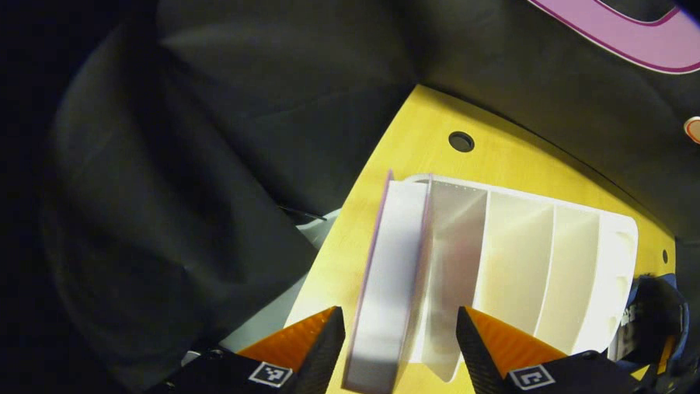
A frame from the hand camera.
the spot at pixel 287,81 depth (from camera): 39.6 centimeters
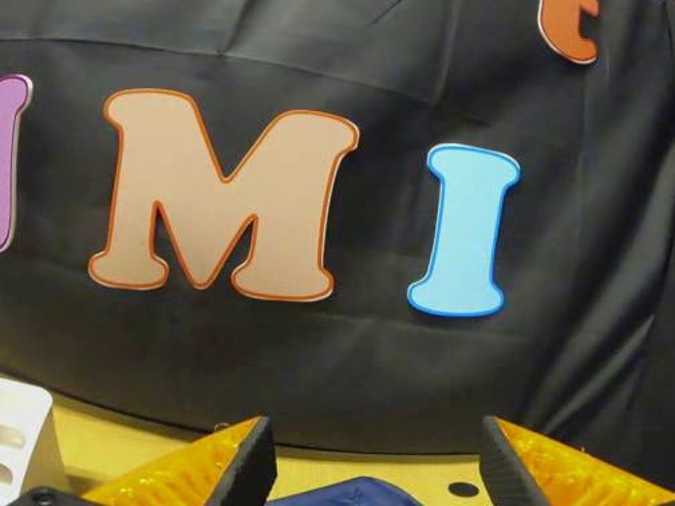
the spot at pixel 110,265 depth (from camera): 54.4 centimeters
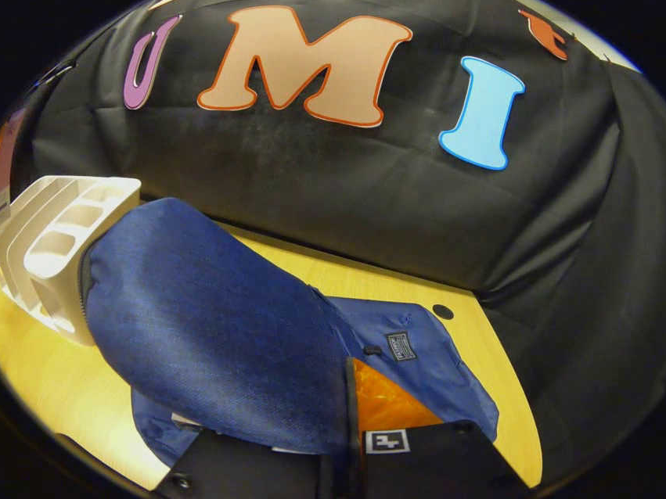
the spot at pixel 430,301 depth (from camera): 51.9 centimeters
